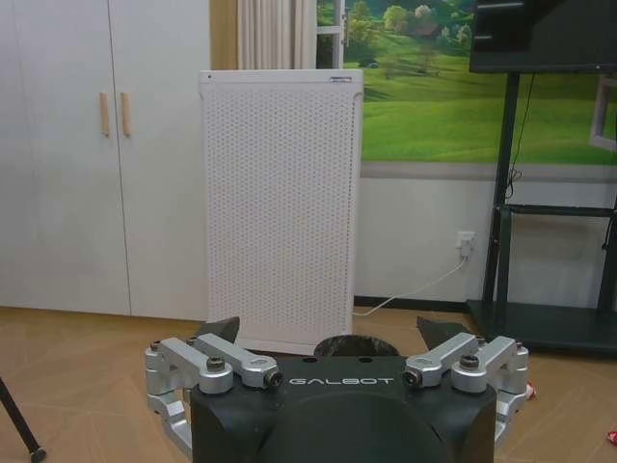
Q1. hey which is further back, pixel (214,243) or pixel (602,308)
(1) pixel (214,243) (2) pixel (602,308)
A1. 2

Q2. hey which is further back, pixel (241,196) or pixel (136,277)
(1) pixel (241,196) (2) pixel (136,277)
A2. 2

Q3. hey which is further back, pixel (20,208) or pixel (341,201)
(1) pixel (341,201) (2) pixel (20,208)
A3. 2

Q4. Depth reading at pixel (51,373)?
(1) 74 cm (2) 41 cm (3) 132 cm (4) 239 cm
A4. 3

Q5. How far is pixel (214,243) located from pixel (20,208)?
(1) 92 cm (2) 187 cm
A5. 1

